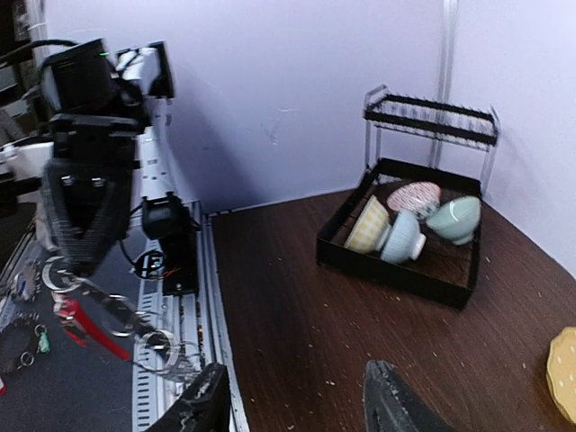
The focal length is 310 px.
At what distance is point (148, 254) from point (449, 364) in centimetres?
60.3

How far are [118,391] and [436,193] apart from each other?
2.194ft

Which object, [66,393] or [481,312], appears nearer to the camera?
[66,393]

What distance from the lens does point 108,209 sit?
0.524 ft

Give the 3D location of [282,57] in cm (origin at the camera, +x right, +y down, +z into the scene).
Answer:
(-2.3, -36.0, 64.3)

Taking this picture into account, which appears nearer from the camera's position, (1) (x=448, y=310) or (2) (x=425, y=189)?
(1) (x=448, y=310)

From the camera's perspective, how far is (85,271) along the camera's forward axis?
13.0cm

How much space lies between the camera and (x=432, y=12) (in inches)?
25.66

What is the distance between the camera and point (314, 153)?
31.25 inches

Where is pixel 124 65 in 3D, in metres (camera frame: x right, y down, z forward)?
(-0.238, -0.210, 0.355)

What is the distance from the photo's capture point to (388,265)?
1.528ft

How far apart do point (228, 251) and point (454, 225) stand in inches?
17.53

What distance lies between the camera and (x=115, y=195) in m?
0.17

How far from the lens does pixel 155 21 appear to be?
1.699ft

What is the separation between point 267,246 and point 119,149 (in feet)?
1.51

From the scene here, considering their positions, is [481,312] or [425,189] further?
[425,189]

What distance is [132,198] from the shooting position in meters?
0.18
